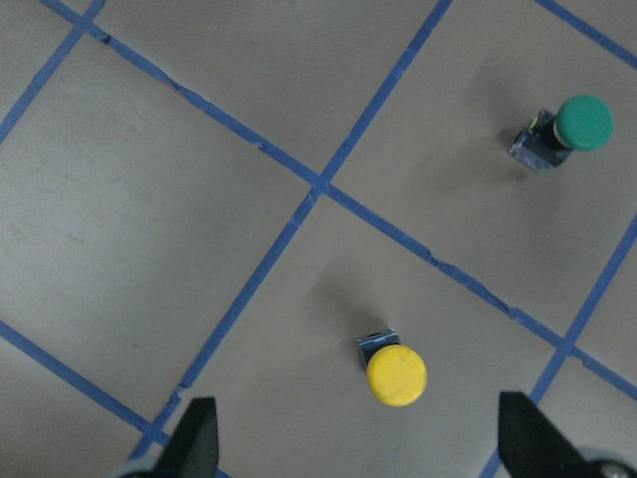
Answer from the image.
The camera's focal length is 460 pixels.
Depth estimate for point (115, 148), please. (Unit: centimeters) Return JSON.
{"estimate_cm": 38.0}
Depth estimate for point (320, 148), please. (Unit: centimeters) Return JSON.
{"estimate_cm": 38.2}
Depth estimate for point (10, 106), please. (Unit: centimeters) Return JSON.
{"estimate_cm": 38.1}
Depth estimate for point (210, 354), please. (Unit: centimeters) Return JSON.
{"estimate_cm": 37.2}
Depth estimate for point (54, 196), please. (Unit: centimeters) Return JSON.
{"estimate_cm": 37.7}
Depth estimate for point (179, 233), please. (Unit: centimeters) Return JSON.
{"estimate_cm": 37.7}
